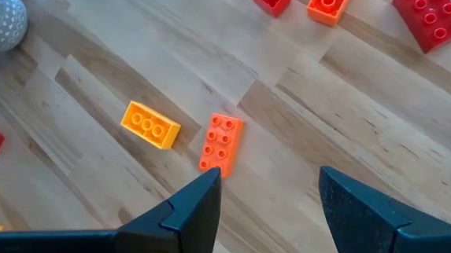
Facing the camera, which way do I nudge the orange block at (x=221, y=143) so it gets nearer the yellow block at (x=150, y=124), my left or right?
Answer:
right
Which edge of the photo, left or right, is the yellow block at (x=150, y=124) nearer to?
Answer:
left
